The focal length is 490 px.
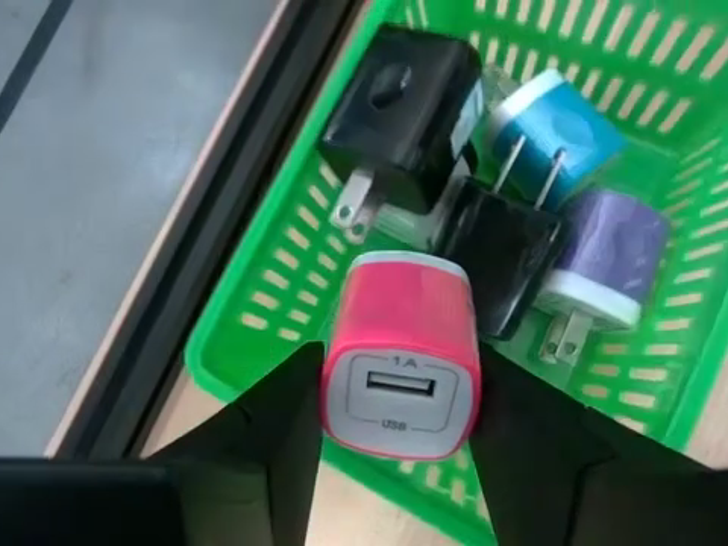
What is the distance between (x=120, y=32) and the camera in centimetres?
131.2

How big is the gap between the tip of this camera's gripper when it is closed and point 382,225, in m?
0.055

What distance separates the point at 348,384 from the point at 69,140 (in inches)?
57.33

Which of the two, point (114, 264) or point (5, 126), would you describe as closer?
point (114, 264)

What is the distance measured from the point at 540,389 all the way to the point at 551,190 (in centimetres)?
8.1

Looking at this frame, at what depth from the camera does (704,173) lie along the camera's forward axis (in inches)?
5.77

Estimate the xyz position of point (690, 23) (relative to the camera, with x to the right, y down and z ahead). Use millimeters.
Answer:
(87, -66, 134)

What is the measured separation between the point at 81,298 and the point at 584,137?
1257 mm

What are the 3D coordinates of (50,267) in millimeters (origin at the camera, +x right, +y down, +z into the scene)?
(-781, -13, 1183)

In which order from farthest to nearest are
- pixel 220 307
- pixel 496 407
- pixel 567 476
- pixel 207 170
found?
pixel 207 170, pixel 220 307, pixel 496 407, pixel 567 476

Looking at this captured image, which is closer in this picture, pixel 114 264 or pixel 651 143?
pixel 651 143

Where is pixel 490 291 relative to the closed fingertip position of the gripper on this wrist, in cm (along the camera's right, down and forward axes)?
(2.9, -1.5, 2.6)

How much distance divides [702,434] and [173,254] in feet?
0.602

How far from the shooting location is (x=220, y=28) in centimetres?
125.9

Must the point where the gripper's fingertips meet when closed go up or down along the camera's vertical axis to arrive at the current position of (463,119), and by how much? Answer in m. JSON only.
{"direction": "up", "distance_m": 0.060}

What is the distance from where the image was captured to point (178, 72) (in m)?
1.253

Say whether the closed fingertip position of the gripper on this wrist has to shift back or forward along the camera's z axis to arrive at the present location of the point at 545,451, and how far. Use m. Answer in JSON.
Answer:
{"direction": "back", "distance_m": 0.041}

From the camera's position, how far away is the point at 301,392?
7.9cm

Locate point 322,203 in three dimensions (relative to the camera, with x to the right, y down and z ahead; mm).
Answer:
(-12, -20, 142)

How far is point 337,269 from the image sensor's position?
0.159m

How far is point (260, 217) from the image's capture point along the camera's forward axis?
0.426ft

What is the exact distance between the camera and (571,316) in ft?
0.467

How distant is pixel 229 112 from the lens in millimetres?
186

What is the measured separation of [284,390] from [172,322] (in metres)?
0.110

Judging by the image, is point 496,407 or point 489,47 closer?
point 496,407

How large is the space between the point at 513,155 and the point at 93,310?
1.216 metres

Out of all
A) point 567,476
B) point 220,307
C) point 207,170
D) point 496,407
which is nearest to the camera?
point 567,476
